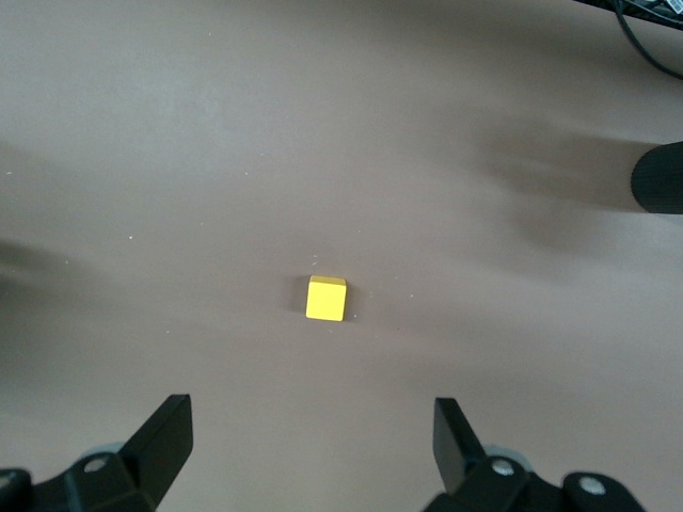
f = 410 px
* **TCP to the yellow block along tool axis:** 38.3 cm
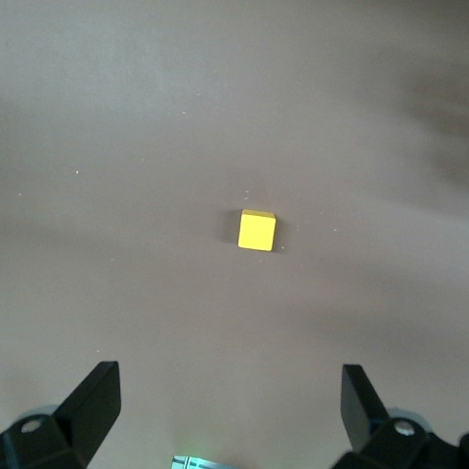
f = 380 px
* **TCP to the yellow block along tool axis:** 38.8 cm
